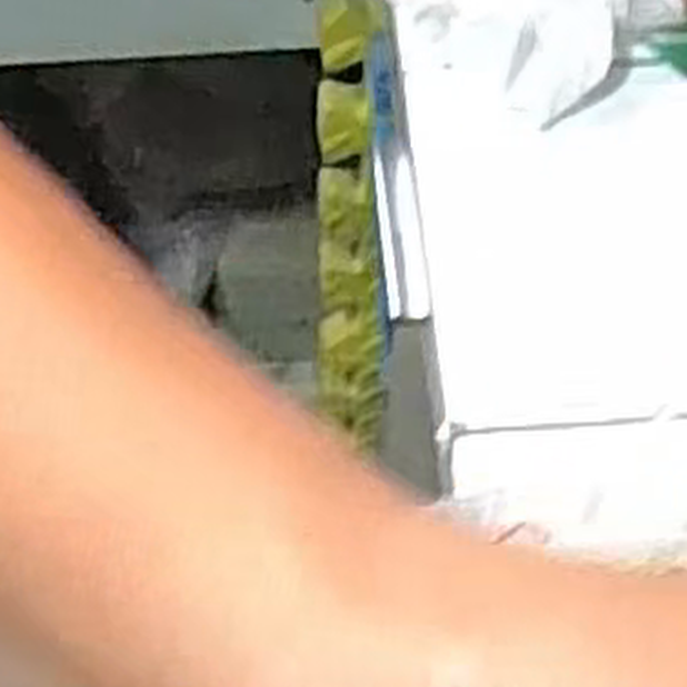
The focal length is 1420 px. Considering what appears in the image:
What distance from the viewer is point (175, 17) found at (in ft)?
2.318

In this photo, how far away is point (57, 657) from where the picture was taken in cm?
15.7

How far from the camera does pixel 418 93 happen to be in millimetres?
410

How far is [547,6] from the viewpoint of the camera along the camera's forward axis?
387 mm

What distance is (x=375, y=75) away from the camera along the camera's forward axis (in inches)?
25.03

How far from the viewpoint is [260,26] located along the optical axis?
70.9cm

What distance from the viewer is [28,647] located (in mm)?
161

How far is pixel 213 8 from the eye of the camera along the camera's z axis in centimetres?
69.9
